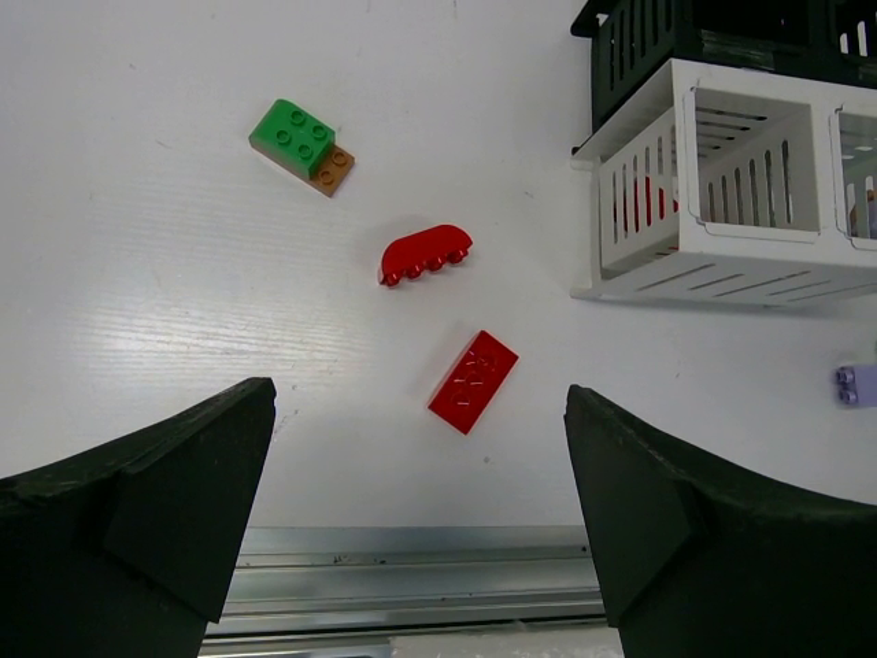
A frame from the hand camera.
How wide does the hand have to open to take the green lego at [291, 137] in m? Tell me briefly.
A grasp on the green lego at [291, 137] requires a jaw opening of about 0.044 meters.
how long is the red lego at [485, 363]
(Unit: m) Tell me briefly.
The physical length of the red lego at [485, 363] comes to roughly 0.062 meters.
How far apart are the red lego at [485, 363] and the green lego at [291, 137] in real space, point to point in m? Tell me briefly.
The distance from the red lego at [485, 363] to the green lego at [291, 137] is 0.191 meters.
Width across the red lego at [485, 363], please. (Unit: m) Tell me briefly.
The red lego at [485, 363] has a width of 0.031 meters.
